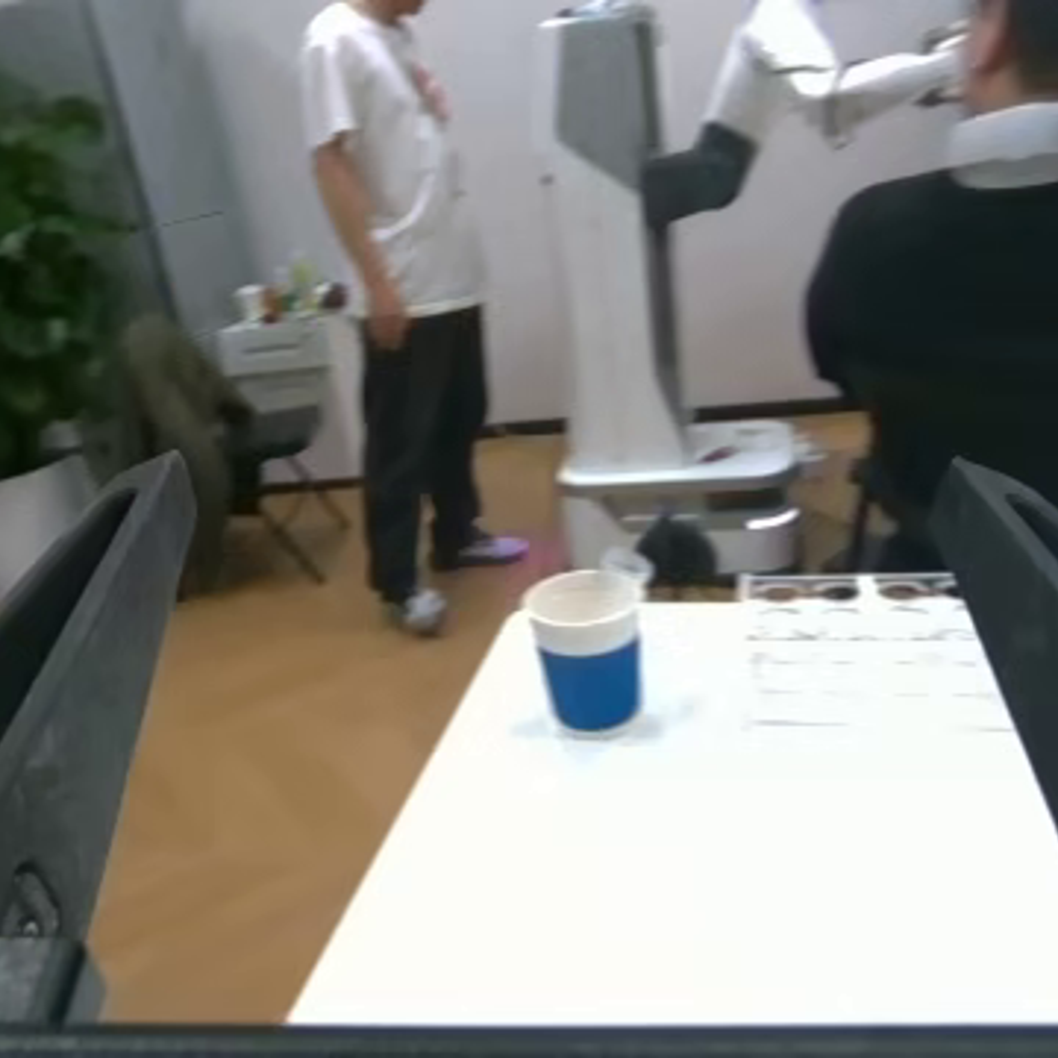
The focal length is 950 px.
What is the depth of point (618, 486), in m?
2.262
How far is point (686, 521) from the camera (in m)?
2.254
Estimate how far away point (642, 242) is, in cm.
206.7
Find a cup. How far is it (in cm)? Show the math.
Position in the image: (586, 603)
Opposite edges: (583, 574), (583, 730)
Apparent span = 730 - 574 = 156 px
Physical span: about 10.2 cm
Depth = focal length * physical span / apparent span = 950 * 10.2 / 156 = 62.1 cm
